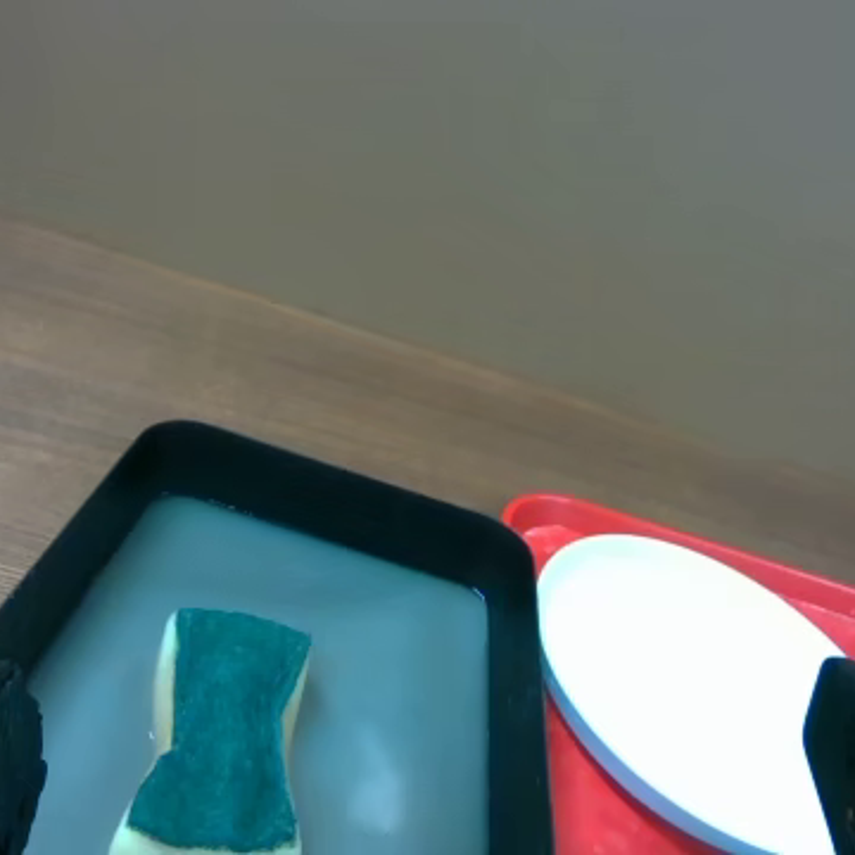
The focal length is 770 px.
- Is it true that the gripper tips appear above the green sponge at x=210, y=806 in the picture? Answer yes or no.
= Yes.
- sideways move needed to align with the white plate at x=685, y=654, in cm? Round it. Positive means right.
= +13
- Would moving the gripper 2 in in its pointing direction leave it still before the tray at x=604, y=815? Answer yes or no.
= Yes.
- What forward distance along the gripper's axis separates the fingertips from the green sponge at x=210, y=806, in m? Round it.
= 0.08
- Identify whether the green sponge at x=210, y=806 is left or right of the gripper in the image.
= left
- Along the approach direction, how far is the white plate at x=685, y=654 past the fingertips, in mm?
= 235
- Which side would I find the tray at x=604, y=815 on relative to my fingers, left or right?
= right
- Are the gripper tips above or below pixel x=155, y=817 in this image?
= Above.
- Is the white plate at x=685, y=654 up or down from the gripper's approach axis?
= down
